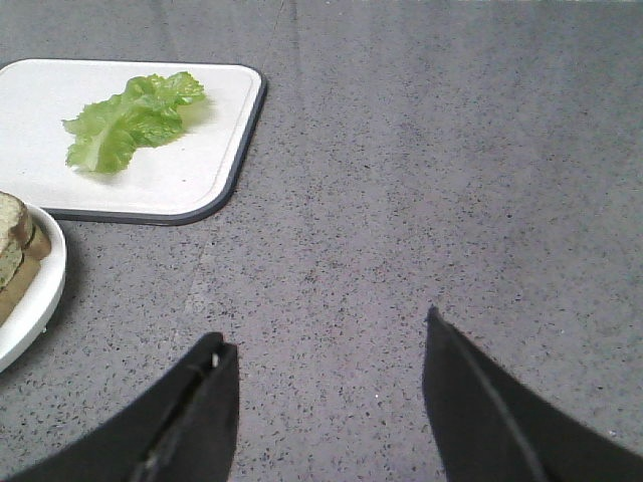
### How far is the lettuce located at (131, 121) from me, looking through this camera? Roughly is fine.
0.46m from the camera.

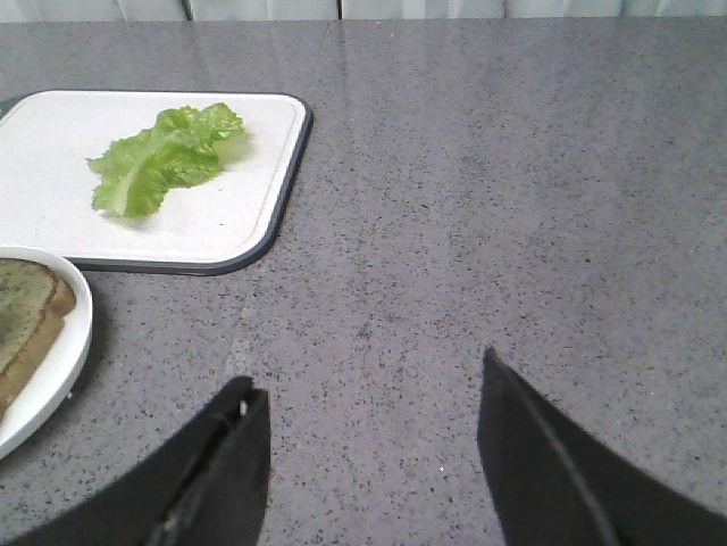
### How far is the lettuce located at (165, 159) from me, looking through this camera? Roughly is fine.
0.47m from the camera.

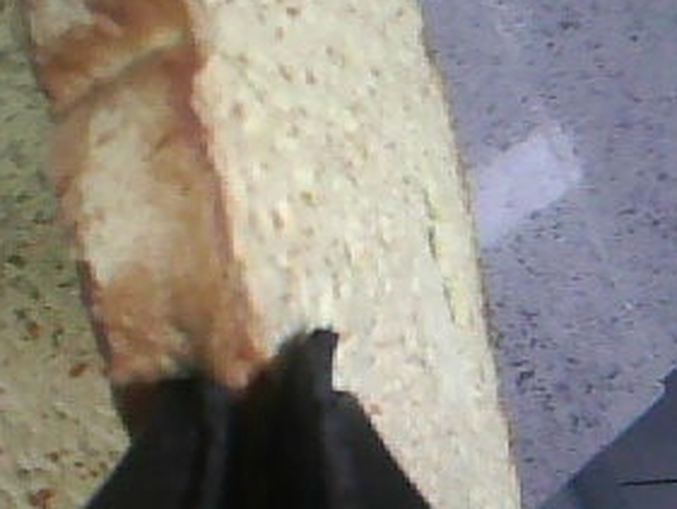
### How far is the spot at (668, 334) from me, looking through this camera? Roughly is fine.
0.38m from the camera.

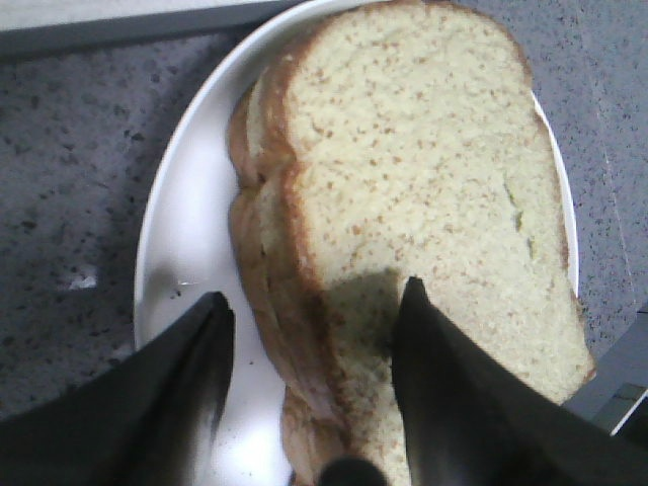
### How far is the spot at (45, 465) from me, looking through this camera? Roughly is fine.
0.06m from the camera.

